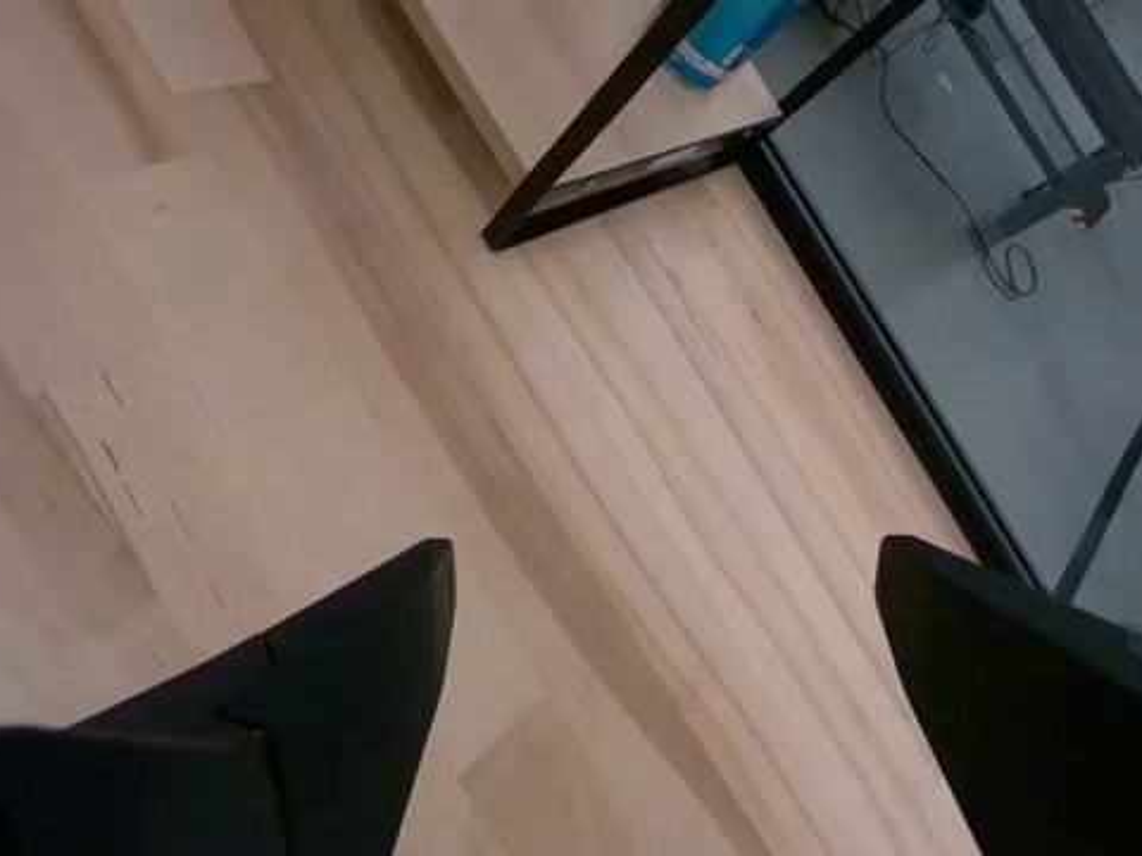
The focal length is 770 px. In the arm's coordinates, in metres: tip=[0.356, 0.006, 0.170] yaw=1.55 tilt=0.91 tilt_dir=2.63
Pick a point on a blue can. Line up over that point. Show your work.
Blue can: at (700, 70)
Where the gripper would land: (341, 676)
Offset right in the image: about 0.122 m
Offset up in the image: about 0.292 m
Image right, in the arm's axes = (cos(yaw), sin(yaw)) = (cos(1.55), sin(1.55)) = (0.021, 1.000)
Image up, in the arm's axes = (-sin(yaw), cos(yaw)) = (-1.000, 0.021)
Move = offset right * image right + offset up * image up = 0.122 * (0.021, 1.000) + 0.292 * (-1.000, 0.021) = (-0.289, 0.128) m
Target = tip + move = (0.356, 0.006) + (-0.289, 0.128) = (0.067, 0.134) m
Distance to move = sqrt((-0.289)^2 + 0.128^2) = 0.316 m
Lined up already (within 0.02 m)? 0.316 >= 0.02, so no
